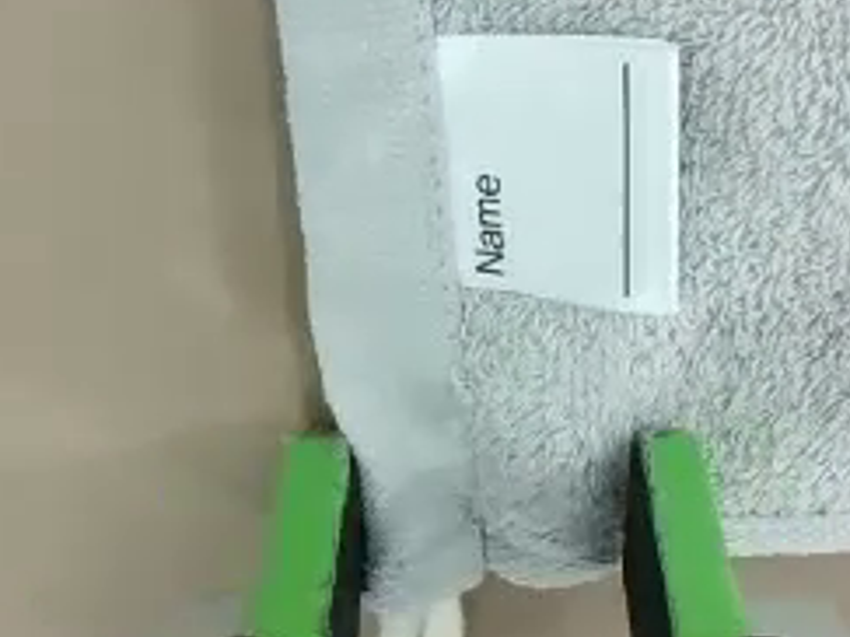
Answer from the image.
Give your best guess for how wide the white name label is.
1 inch
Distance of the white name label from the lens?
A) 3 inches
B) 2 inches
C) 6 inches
C
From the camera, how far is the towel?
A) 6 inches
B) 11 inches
A
